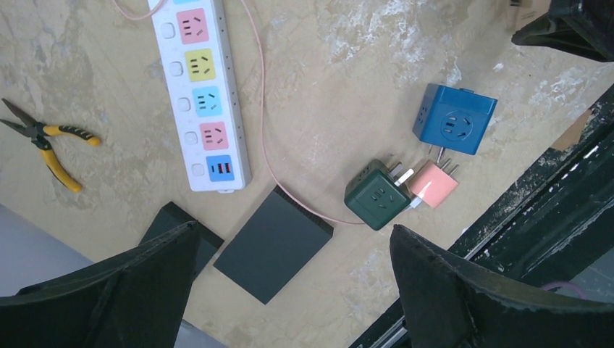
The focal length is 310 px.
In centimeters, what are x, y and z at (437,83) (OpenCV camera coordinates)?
(14.5, -10.8, 35.7)

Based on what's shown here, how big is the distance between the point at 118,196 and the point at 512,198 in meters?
0.566

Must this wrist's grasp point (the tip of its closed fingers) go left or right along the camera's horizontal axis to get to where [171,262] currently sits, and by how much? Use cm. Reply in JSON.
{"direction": "left", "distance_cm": 4.3}

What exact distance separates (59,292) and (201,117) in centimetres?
34.0

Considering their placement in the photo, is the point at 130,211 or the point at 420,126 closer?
the point at 420,126

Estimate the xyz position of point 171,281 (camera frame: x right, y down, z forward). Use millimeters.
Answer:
(-51, 38, 113)

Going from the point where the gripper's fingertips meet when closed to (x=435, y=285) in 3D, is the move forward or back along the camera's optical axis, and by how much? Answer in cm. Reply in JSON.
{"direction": "back", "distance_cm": 5.4}

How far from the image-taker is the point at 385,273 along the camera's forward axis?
44.7 centimetres

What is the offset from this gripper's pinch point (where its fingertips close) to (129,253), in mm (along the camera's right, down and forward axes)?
(-51, 1, -48)

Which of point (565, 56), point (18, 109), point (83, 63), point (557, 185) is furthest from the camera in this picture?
point (18, 109)

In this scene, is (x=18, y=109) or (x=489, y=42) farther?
(x=18, y=109)

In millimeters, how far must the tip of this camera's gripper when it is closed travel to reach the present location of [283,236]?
283

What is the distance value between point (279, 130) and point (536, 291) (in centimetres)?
35.5

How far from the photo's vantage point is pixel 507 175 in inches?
14.84

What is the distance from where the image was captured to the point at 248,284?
45.8 cm

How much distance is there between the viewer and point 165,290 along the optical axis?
0.107 m

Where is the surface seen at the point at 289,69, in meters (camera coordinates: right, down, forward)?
(-0.027, -0.130, 0.378)

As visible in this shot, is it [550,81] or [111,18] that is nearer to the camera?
[550,81]

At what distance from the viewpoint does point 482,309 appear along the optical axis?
69 millimetres

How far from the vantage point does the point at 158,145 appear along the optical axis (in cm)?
43.7

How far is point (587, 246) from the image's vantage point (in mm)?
388

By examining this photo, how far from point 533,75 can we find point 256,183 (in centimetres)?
35.6

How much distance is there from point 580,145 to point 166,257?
45.9cm

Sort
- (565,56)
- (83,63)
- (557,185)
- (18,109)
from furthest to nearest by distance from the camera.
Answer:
(18,109), (83,63), (557,185), (565,56)

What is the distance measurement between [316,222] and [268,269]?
0.104 m

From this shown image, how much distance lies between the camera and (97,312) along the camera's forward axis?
7.3 cm

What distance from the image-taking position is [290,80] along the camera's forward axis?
381 millimetres
